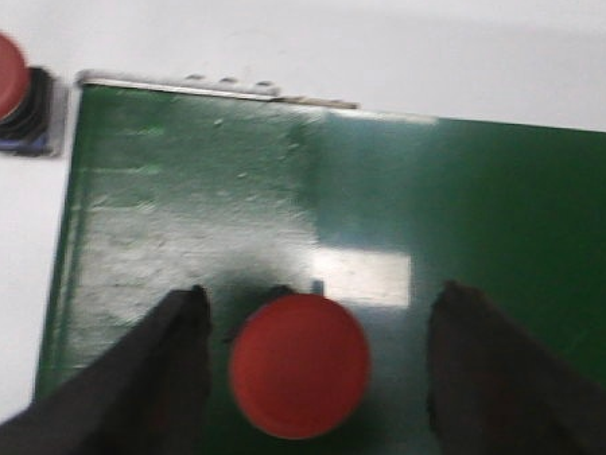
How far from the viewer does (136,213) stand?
255 millimetres

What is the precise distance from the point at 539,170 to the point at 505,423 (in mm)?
195

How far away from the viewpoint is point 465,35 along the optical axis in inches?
13.40

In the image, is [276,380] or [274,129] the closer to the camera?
[276,380]

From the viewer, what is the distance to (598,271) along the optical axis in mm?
265

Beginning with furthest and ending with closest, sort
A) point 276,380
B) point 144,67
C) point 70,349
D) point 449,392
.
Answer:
point 144,67, point 70,349, point 276,380, point 449,392

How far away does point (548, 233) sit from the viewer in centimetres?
26.5

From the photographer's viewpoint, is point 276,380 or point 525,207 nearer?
point 276,380

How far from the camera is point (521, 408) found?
85 mm

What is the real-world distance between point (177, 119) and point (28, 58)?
116 mm

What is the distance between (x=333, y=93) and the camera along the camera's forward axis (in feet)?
1.093

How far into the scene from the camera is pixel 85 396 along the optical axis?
83mm

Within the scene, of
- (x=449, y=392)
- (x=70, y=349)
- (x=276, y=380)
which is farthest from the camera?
(x=70, y=349)

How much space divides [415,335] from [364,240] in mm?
42

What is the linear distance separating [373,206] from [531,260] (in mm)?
67

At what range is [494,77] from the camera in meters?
0.339

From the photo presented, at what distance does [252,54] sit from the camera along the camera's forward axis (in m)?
0.332

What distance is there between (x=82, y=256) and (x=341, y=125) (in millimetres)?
111

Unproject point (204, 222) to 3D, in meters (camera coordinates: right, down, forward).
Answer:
(-0.038, -0.002, 0.257)

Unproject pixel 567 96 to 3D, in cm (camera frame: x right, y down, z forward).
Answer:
(13.9, -6.9, 34.1)

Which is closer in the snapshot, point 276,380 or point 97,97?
point 276,380

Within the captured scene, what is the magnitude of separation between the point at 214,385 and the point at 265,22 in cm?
18.3

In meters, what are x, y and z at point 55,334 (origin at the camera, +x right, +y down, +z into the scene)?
(-0.091, 0.039, 0.253)
